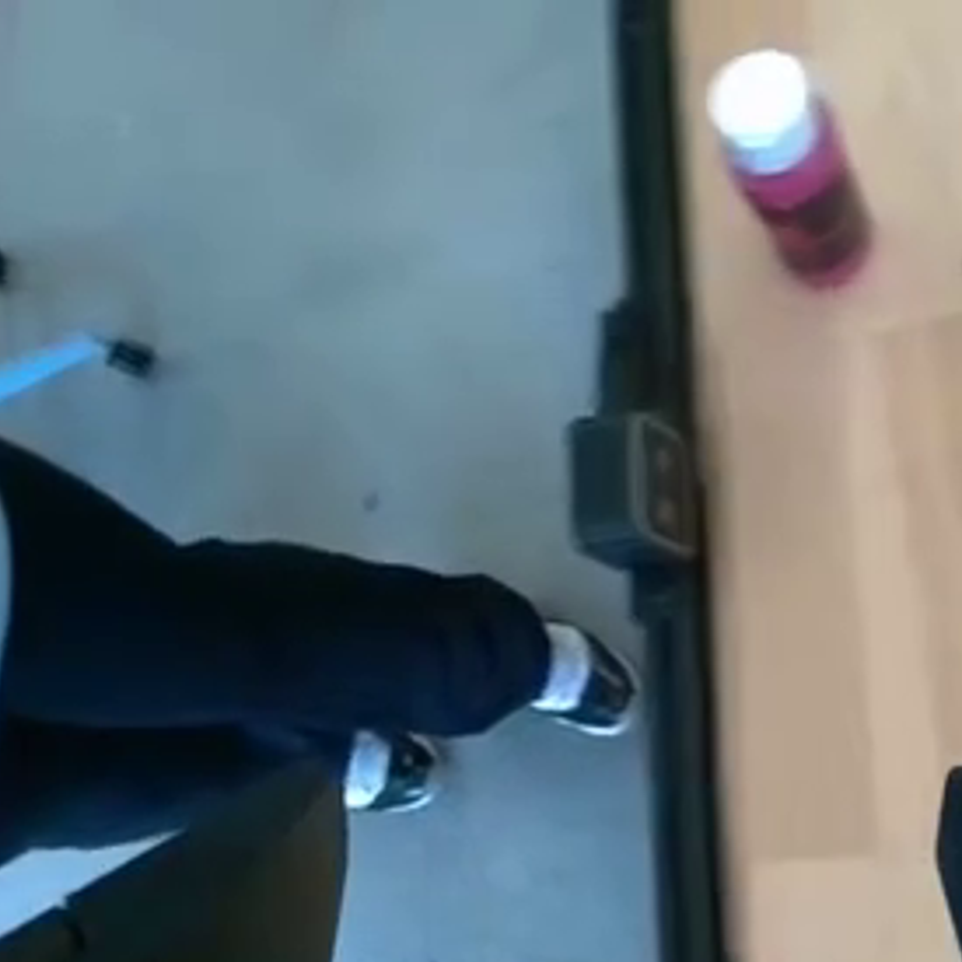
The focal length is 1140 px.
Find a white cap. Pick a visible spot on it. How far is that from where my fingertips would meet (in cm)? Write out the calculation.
Where the fingertips would meet: pixel (657, 815), depth ≈ 10.9 cm
White cap: pixel (757, 92), depth ≈ 31.7 cm
Forward = object depth − fingertip depth = 31.7 − 10.9 = 20.8 cm
Right of the fingertips ≈ 4.8 cm
Down from the fingertips ≈ -16.7 cm
Distance = √(forward² + right² + down²) = √(20.8² + 4.8² + (-16.7)²) = 27.1 cm
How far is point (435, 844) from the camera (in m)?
1.382
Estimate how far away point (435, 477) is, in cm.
145.3
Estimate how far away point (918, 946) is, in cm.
36.3
